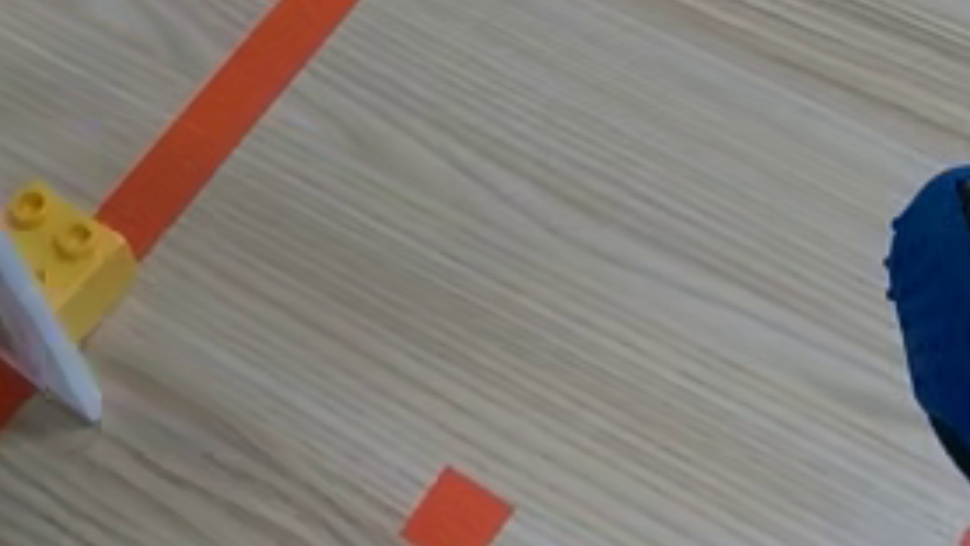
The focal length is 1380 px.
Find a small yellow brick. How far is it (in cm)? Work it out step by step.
Location: (82, 264)
Endpoints: (28, 185), (110, 307)
Size in the image = sqrt((110 - 28)^2 + (307 - 185)^2) = 147 px
Physical size: about 3.7 cm
Distance = focal length * physical size / size in the image = 1380 * 3.7 / 147 = 34.7 cm
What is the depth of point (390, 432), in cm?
32.5
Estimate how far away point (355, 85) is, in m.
0.377
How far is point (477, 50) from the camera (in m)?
0.382
